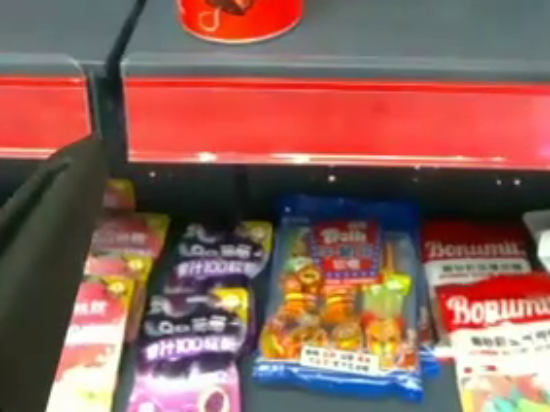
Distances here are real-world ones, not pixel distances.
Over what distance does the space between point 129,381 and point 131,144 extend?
389 millimetres

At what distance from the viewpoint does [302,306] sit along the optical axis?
0.654 m

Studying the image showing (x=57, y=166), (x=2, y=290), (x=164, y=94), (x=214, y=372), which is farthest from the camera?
(x=214, y=372)

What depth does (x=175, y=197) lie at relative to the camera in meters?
0.776

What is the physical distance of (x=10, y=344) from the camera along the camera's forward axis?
87mm

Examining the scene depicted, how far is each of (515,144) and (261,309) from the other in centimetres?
43.0

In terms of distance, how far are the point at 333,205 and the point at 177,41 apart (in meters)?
0.450

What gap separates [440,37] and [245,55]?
0.317 ft

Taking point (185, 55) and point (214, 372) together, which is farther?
point (214, 372)

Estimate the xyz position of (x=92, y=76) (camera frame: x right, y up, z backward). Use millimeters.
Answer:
(-87, 62, -309)

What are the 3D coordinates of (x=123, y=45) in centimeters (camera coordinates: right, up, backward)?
(-7.7, 8.2, -32.7)

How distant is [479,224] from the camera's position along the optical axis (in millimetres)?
744

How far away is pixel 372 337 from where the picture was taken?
629mm

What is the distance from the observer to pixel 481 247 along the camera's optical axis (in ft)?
2.319

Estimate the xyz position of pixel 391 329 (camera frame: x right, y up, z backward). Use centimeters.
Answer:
(11.8, -12.4, -63.5)

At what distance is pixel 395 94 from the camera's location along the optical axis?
290 mm

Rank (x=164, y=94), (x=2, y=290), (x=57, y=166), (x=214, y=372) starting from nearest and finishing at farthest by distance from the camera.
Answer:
(x=2, y=290) < (x=57, y=166) < (x=164, y=94) < (x=214, y=372)

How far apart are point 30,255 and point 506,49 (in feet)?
0.873

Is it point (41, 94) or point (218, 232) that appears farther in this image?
point (218, 232)

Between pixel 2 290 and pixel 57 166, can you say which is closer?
pixel 2 290

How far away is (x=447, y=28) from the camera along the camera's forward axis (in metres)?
0.317

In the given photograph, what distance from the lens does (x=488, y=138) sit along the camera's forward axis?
0.962 ft

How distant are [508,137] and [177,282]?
0.481 metres
